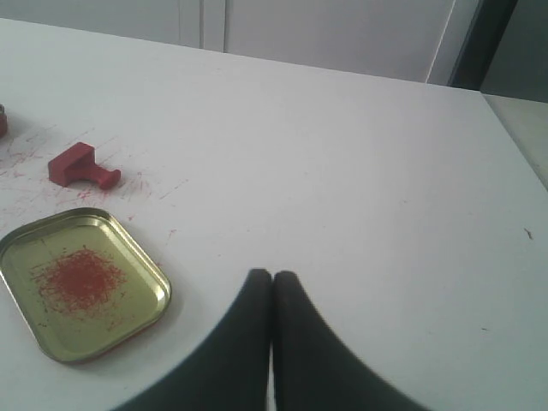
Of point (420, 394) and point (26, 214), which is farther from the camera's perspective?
point (26, 214)

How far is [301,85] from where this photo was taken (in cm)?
60.6

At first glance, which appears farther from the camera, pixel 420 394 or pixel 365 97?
pixel 365 97

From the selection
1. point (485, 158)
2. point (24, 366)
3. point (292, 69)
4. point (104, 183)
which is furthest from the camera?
point (292, 69)

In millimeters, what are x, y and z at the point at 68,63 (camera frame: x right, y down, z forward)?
(-282, -170, 586)

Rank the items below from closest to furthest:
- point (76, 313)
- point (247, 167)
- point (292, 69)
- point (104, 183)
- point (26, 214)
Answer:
1. point (76, 313)
2. point (26, 214)
3. point (104, 183)
4. point (247, 167)
5. point (292, 69)

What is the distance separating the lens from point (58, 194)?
1.222ft

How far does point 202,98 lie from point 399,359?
1.279 feet

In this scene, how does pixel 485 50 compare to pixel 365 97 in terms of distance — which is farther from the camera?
pixel 485 50

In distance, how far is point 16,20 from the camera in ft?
2.279

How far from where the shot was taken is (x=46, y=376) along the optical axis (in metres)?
0.249

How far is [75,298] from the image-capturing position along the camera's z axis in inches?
11.39

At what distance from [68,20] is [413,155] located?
0.628 m

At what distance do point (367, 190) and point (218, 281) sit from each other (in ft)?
0.600

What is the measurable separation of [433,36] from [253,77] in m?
0.302

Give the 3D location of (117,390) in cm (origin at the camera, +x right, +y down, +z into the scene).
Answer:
(-9.0, 11.7, 24.7)

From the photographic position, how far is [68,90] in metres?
0.525

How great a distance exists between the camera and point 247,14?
2.271ft

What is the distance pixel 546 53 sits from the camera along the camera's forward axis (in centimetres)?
67.8

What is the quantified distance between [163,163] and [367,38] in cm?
43.4

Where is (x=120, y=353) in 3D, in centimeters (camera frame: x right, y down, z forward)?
(-9.5, 10.3, 26.4)

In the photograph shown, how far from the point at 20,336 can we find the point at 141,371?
0.082m

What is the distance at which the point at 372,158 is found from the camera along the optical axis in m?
0.467
